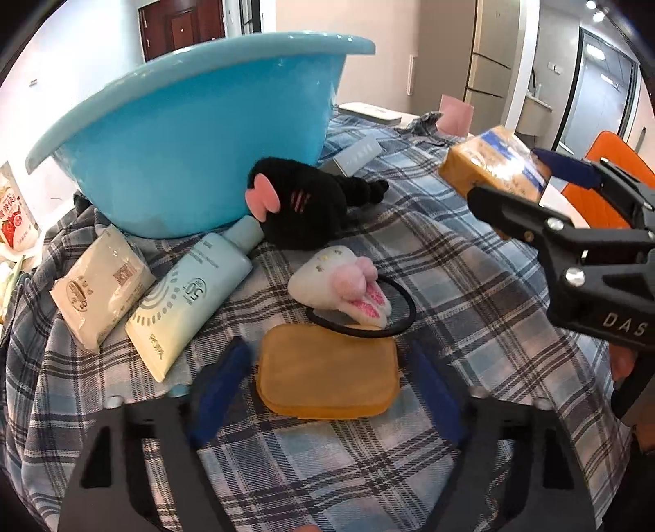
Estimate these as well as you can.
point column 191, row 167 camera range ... 105 mm
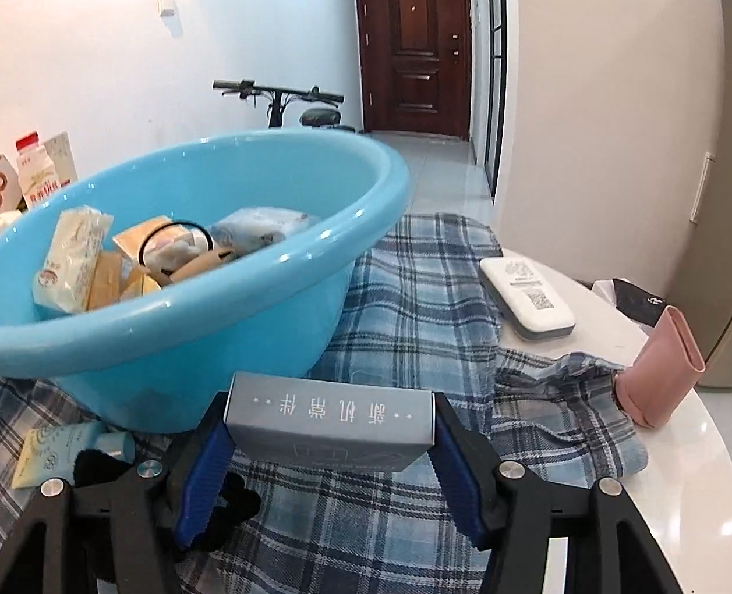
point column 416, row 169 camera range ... 2770 mm
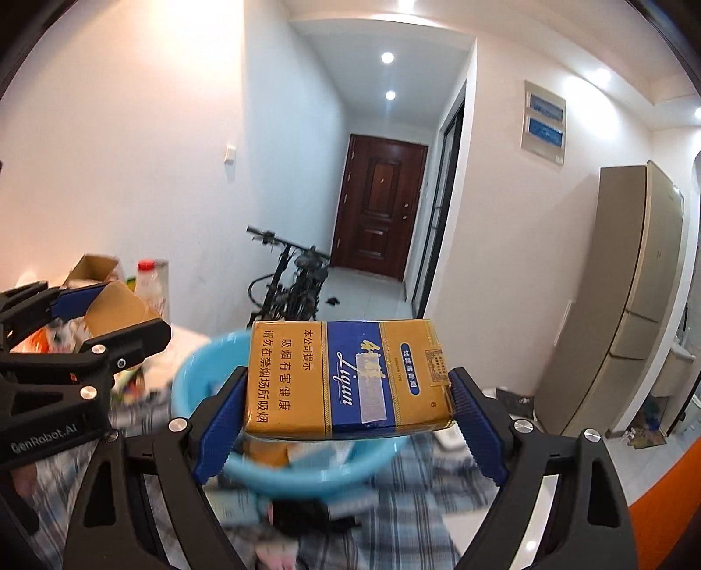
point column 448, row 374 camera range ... 106 mm
